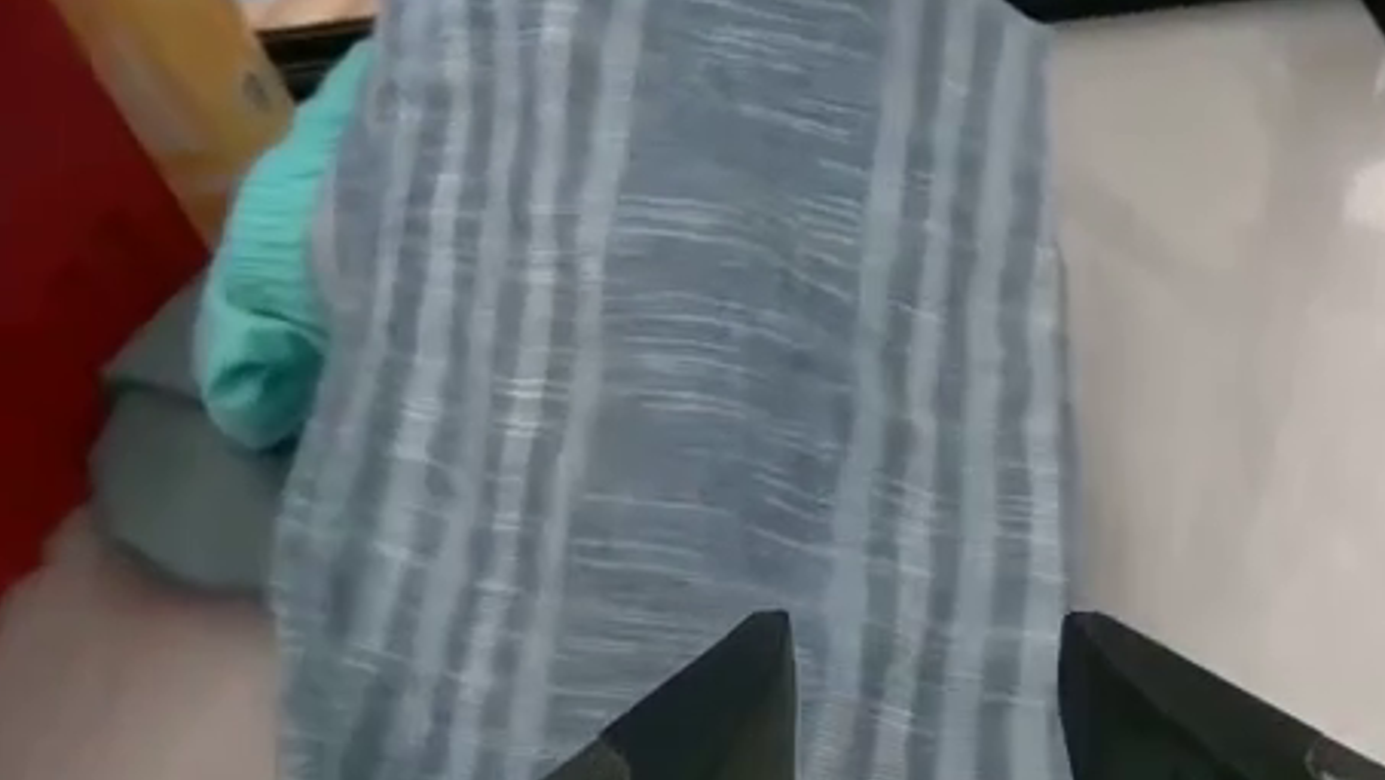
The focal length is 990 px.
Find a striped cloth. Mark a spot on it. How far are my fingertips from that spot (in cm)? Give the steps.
Where the fingertips would meet: at (925, 664), depth ~ 11.0 cm
Striped cloth: at (686, 252), depth ~ 23.7 cm
Forward = object depth - fingertip depth = 23.7 - 11.0 = 12.7 cm
Right of the fingertips ~ -4.5 cm
Down from the fingertips ~ -7.6 cm
Distance = sqrt(forward**2 + right**2 + down**2) = sqrt(12.7**2 + (-4.5)**2 + (-7.6)**2) = 15.5 cm
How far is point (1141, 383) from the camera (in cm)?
33.9
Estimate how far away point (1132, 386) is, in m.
0.34
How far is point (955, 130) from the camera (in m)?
0.26
